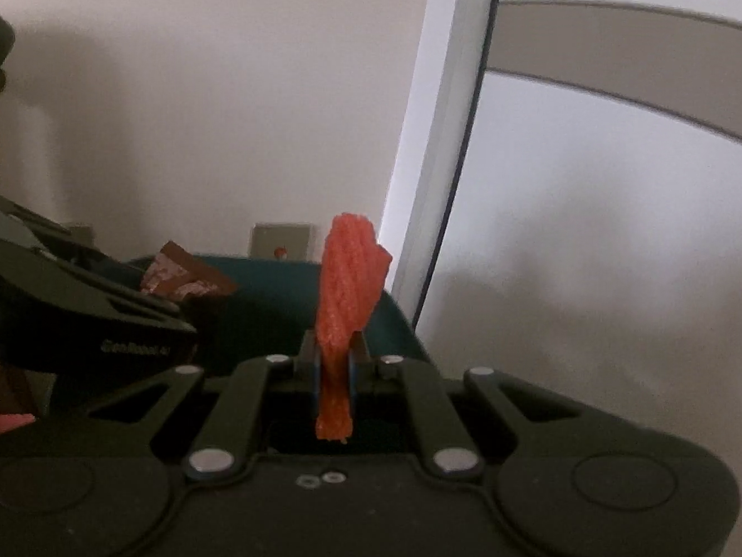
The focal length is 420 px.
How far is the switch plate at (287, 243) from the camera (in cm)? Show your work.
True size: about 8.3 cm
Edges: (251, 241), (311, 242)
Apparent size = sqrt((311 - 251)^2 + (242 - 241)^2) = 60 px
Depth = focal length * true size / apparent size = 420 * 8.3 / 60 = 58.1 cm
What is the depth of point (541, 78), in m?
0.385
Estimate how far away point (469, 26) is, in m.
0.436
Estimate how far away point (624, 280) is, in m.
0.310
